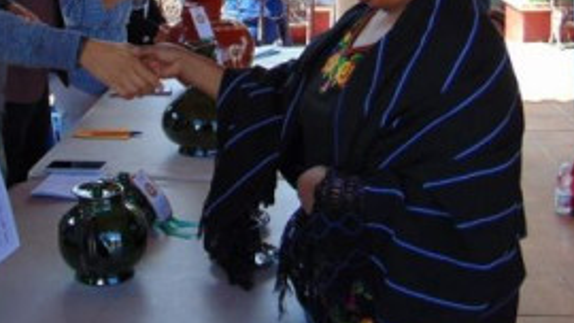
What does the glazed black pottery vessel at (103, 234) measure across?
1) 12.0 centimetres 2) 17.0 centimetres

2

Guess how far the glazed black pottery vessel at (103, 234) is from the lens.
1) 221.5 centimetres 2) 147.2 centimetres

1

